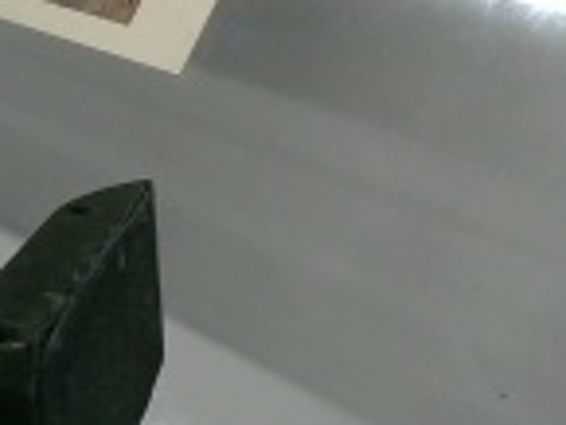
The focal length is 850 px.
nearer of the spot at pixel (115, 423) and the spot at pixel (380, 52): The spot at pixel (115, 423).
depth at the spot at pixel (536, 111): 0.19 metres.
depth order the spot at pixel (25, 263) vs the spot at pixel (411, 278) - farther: The spot at pixel (411, 278).
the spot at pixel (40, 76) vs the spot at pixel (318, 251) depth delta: 0.06 metres.
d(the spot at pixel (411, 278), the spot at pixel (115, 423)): 0.10 metres.
